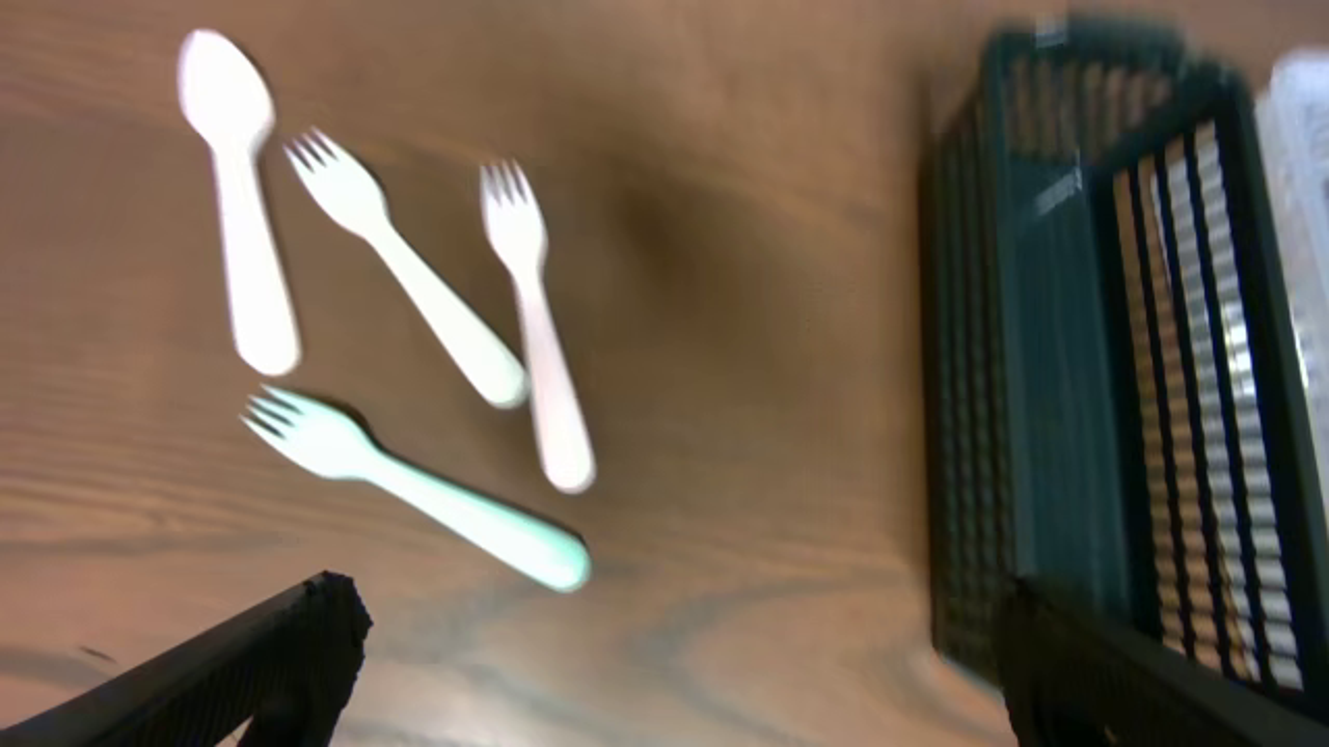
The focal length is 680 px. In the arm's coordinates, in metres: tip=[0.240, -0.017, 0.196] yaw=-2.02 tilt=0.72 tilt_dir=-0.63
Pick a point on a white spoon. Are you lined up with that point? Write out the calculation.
White spoon: at (223, 92)
Where the gripper would land if lowered vertically: (591, 567)
Error right in the picture: about -0.180 m
Error up in the picture: about 0.212 m
Picture right, in the arm's axes = (cos(yaw), sin(yaw)) = (cos(-2.02), sin(-2.02)) = (-0.434, -0.901)
Picture up, in the arm's axes = (-sin(yaw), cos(yaw)) = (0.901, -0.434)
Move = error right * picture right + error up * picture up = -0.180 * (-0.434, -0.901) + 0.212 * (0.901, -0.434) = (0.269, 0.070) m
Target = tip + move = (0.240, -0.017) + (0.269, 0.070) = (0.509, 0.053) m
Distance to move = sqrt(0.269^2 + 0.070^2) = 0.278 m
Lined up (within 0.02 m)? 0.278 >= 0.02, so no
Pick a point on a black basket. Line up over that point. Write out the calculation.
Black basket: at (1124, 486)
Where the gripper would land if lowered vertically: (591, 567)
Error right in the picture: about 0.255 m
Error up in the picture: about 0.038 m
Picture right, in the arm's axes = (cos(yaw), sin(yaw)) = (cos(-2.02), sin(-2.02)) = (-0.434, -0.901)
Picture up, in the arm's axes = (-sin(yaw), cos(yaw)) = (0.901, -0.434)
Move = error right * picture right + error up * picture up = 0.255 * (-0.434, -0.901) + 0.038 * (0.901, -0.434) = (-0.076, -0.246) m
Target = tip + move = (0.240, -0.017) + (-0.076, -0.246) = (0.164, -0.263) m
Distance to move = sqrt((-0.076)^2 + (-0.246)^2) = 0.257 m
Lined up before moving (within 0.02 m)? 0.257 >= 0.02, so no
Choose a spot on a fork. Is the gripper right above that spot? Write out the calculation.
Fork: at (343, 187)
Where the gripper would land if lowered vertically: (591, 567)
Error right in the picture: about -0.121 m
Error up in the picture: about 0.167 m
Picture right, in the arm's axes = (cos(yaw), sin(yaw)) = (cos(-2.02), sin(-2.02)) = (-0.434, -0.901)
Picture up, in the arm's axes = (-sin(yaw), cos(yaw)) = (0.901, -0.434)
Move = error right * picture right + error up * picture up = -0.121 * (-0.434, -0.901) + 0.167 * (0.901, -0.434) = (0.203, 0.037) m
Target = tip + move = (0.240, -0.017) + (0.203, 0.037) = (0.443, 0.020) m
Distance to move = sqrt(0.203^2 + 0.037^2) = 0.206 m
Lined up (within 0.02 m)? 0.206 >= 0.02, so no
